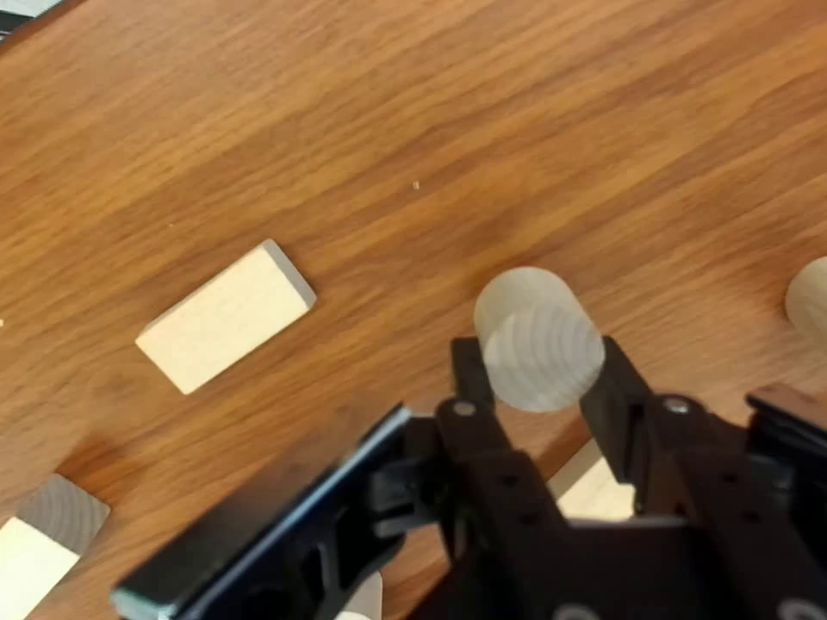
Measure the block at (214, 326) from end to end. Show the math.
Physical span ≈ 6.2 cm
Edge pixels: (159, 367), (296, 269)
Span in the image = √((296 − 159)² + (367 − 269)²) = 168 px
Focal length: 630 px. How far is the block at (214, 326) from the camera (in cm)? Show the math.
Distance from the camera = focal length × physical span ÷ span in the image = 630 × 6.2 ÷ 168 = 23.2 cm
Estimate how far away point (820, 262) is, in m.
0.23
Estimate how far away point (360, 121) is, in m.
0.22
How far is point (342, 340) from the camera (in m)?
0.24
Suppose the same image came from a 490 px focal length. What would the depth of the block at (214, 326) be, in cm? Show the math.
Distance from the camera = focal length × physical span ÷ span in the image = 490 × 6.2 ÷ 168 = 18.1 cm
